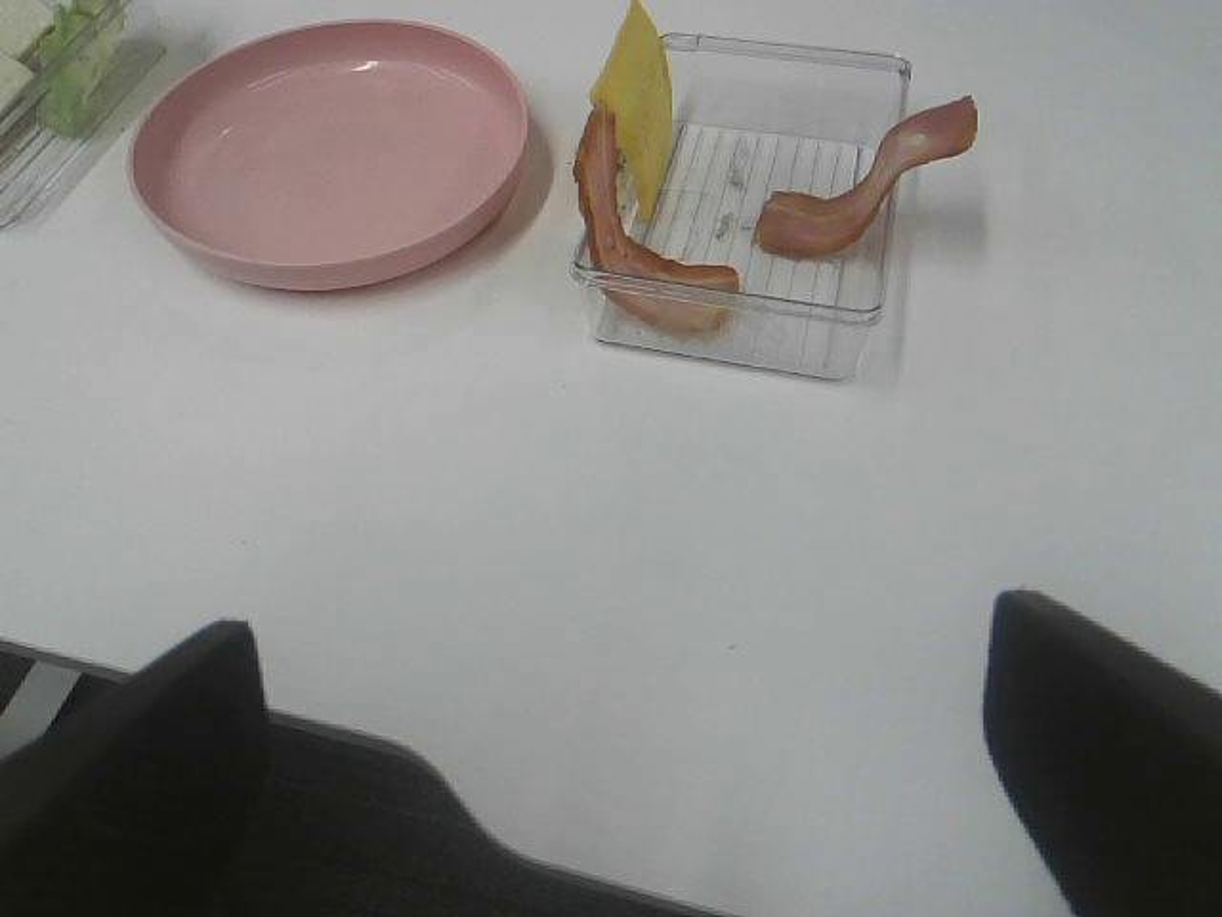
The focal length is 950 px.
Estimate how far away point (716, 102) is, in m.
0.531
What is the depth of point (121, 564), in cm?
37.7
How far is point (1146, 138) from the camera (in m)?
0.510
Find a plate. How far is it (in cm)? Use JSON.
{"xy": [333, 153], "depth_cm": 51.7}
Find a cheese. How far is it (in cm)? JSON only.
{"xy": [634, 85], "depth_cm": 45.2}
